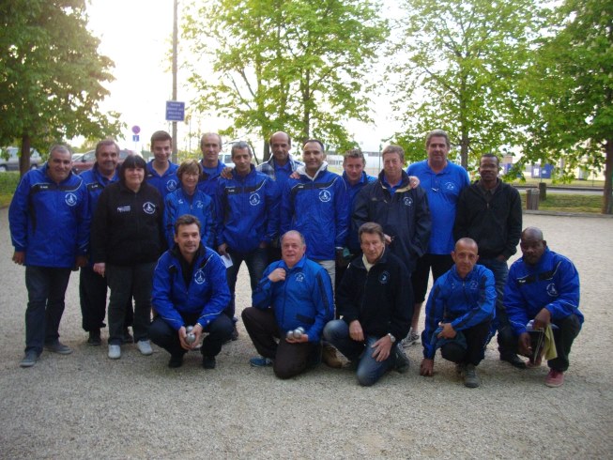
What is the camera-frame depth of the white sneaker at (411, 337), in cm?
571.7
